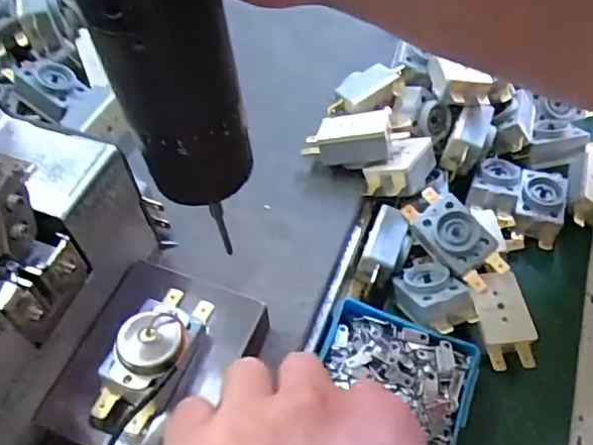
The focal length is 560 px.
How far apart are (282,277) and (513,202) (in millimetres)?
140

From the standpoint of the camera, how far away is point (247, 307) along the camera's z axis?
0.807 feet

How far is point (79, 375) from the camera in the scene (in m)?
0.232

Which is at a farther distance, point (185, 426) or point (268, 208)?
point (268, 208)

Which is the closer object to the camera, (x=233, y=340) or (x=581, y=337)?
(x=233, y=340)

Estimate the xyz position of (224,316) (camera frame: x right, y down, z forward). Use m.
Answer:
(-0.031, 0.041, 0.244)

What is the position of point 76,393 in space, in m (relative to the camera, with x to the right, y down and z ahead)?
(-0.089, 0.069, 0.227)

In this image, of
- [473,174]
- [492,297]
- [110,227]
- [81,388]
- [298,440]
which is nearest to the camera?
[298,440]

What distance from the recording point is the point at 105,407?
0.713ft

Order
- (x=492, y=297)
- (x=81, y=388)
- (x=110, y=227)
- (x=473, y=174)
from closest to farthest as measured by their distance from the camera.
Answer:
1. (x=81, y=388)
2. (x=110, y=227)
3. (x=492, y=297)
4. (x=473, y=174)

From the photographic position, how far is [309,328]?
0.269 m

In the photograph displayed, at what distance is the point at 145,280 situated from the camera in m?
0.255

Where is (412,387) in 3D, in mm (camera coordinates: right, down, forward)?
(54, 76, 260)

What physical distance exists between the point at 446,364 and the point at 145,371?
137 millimetres

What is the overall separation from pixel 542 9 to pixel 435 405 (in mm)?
168

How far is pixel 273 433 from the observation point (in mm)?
161

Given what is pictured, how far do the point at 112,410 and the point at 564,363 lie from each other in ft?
0.719

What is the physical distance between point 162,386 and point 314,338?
0.083 m

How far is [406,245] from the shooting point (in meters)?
0.301

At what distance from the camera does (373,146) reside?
0.981 ft

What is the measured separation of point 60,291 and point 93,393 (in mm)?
45

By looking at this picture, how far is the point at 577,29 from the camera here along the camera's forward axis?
0.639 feet

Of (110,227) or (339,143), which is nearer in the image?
(110,227)
